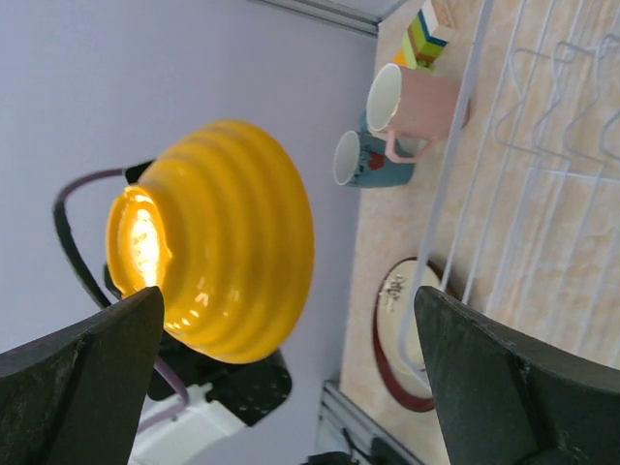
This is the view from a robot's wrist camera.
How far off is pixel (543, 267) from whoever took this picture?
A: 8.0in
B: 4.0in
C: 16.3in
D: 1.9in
C
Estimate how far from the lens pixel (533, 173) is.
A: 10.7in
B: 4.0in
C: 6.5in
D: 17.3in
D
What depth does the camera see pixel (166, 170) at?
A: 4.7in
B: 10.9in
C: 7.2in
C
